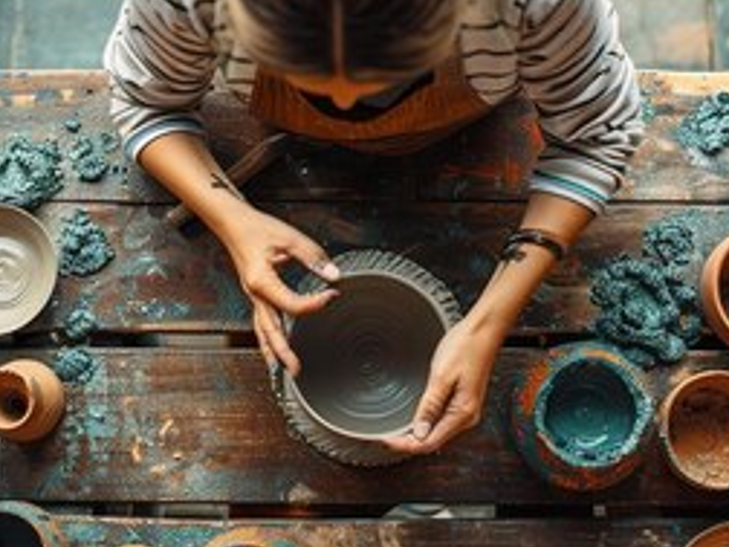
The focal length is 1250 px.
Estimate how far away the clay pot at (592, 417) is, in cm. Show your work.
Opposite edges: (584, 341), (584, 492)
Real size: about 28.3 cm
Size in the image = 492 - 341 = 151 px
Depth = focal length * real size / size in the image = 1250 * 28.3 / 151 = 234.3 cm
